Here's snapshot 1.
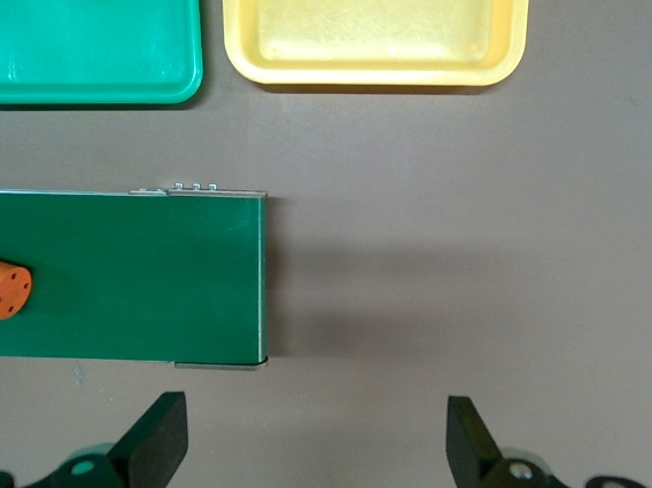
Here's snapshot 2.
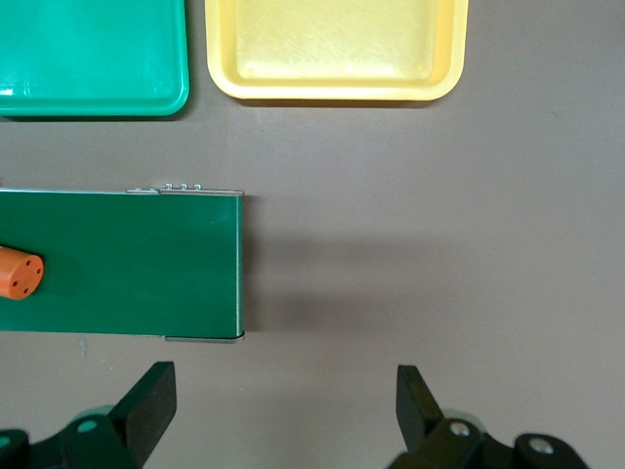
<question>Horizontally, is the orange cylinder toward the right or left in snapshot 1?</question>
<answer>left</answer>
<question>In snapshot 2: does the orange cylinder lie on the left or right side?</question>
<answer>left</answer>
